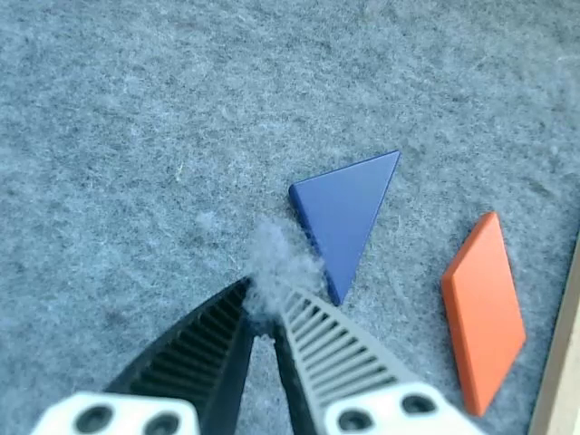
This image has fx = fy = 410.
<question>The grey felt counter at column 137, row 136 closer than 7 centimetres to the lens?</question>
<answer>no</answer>
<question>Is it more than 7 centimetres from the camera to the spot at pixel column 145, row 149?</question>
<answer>yes</answer>
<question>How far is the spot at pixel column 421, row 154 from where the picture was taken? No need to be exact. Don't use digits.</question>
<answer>sixteen centimetres</answer>
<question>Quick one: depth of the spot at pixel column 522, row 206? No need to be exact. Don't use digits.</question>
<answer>seventeen centimetres</answer>
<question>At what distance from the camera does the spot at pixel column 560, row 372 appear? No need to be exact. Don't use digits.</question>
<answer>fourteen centimetres</answer>
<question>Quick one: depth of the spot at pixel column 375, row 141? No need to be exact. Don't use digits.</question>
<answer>sixteen centimetres</answer>
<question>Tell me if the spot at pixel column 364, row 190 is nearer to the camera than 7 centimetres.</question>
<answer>no</answer>
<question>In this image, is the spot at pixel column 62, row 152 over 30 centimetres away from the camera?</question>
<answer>no</answer>
